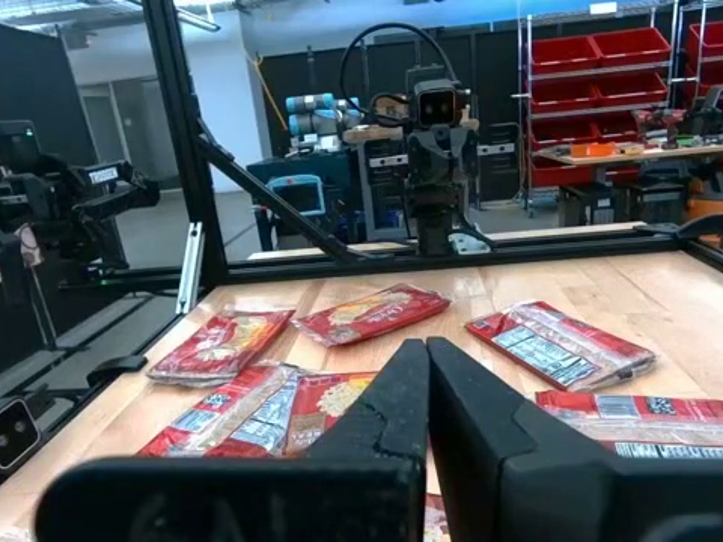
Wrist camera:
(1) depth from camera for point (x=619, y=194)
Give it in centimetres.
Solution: 275.3cm.
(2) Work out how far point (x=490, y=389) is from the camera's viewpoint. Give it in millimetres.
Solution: 77mm.
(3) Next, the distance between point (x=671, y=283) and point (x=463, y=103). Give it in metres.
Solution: 0.342m.
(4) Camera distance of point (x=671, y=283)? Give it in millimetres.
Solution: 593mm.
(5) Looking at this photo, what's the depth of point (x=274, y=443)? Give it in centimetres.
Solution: 37.3cm.
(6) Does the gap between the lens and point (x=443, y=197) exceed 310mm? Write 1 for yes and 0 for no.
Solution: 1
